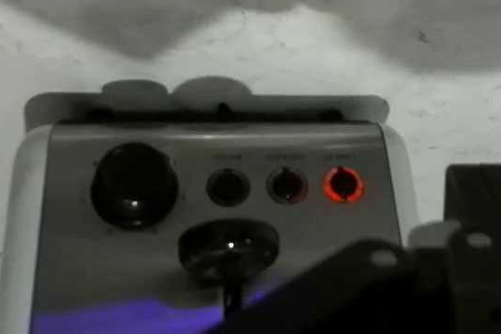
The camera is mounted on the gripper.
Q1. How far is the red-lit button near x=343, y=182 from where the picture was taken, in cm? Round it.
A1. About 28 cm

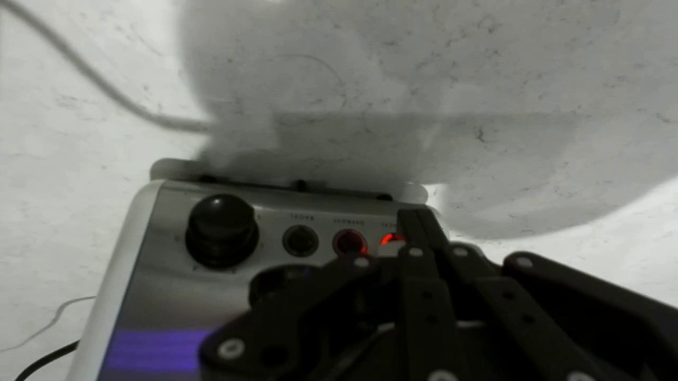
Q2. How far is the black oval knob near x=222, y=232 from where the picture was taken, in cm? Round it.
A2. About 15 cm

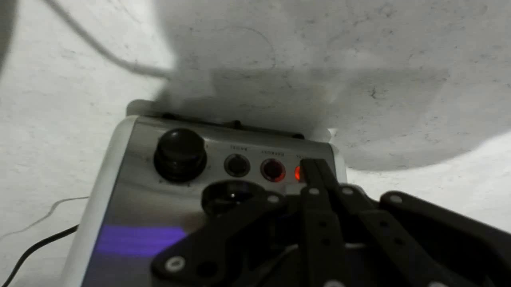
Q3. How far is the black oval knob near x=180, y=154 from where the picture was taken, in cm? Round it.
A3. About 15 cm

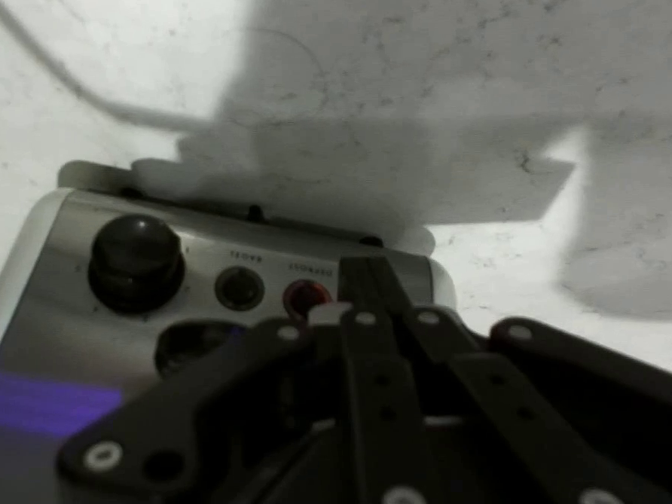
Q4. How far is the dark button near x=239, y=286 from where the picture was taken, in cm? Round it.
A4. About 19 cm

